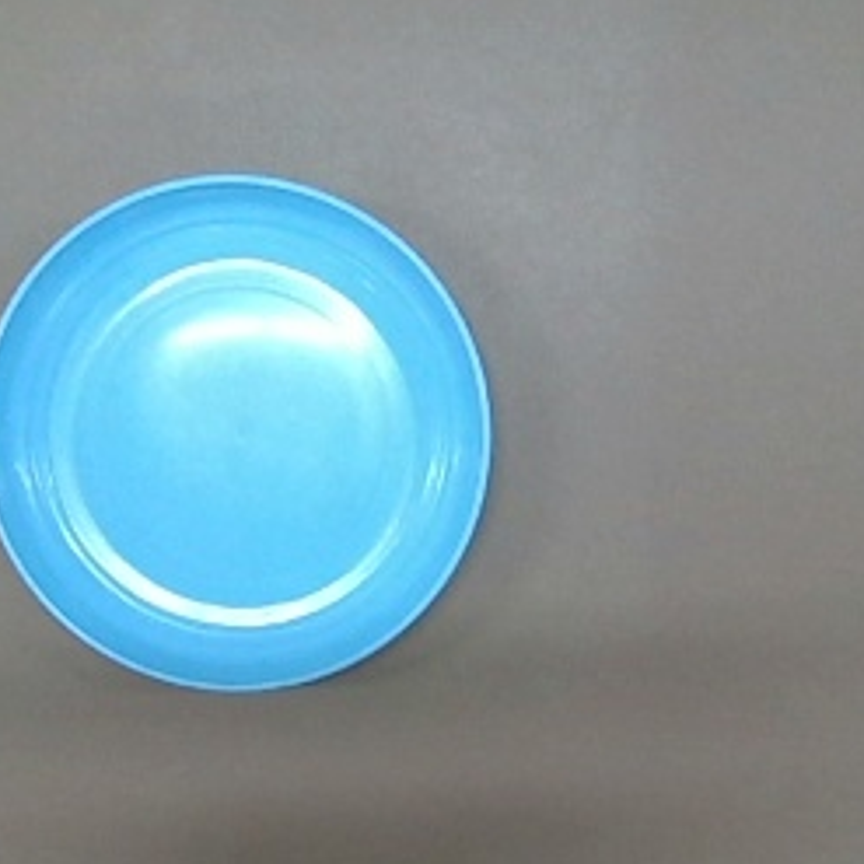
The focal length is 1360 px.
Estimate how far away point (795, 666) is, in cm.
55.7
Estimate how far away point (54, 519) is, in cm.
53.7
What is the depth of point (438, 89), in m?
0.529
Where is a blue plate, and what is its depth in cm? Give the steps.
Location: (229, 397)
Edge pixels: (234, 176), (234, 687)
Size in pixels = 687 - 176 = 511 px
True size ≈ 19.7 cm
Distance from the camera = focal length · true size / size in pixels = 1360 · 19.7 / 511 = 52.4 cm
